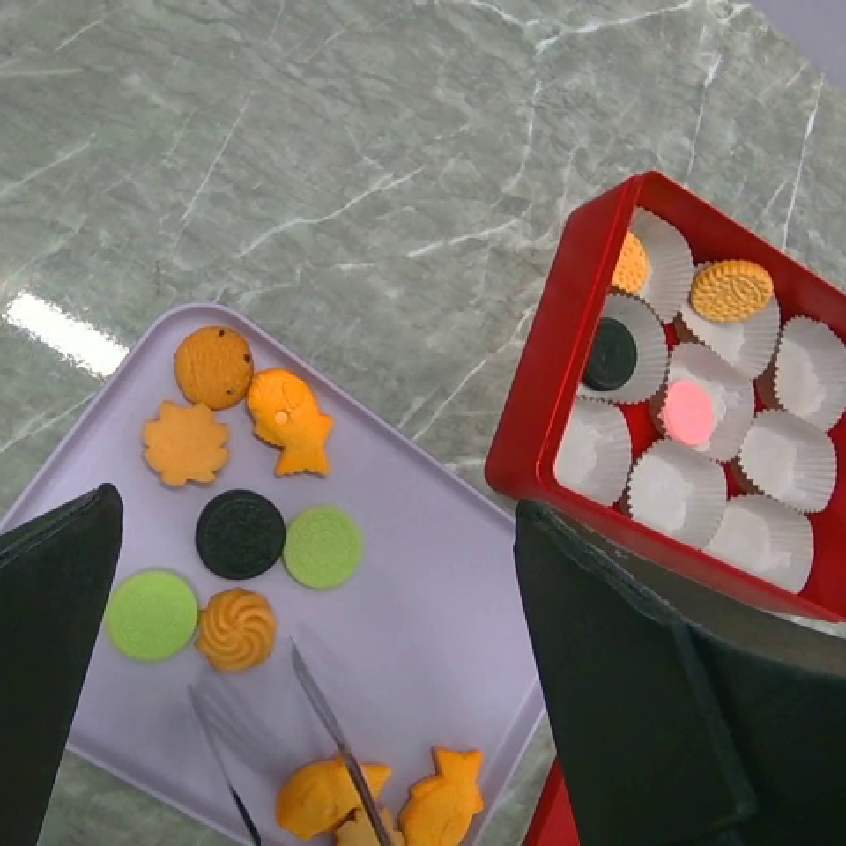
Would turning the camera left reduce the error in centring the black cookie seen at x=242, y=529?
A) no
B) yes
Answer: B
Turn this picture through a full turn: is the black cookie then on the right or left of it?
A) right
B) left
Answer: B
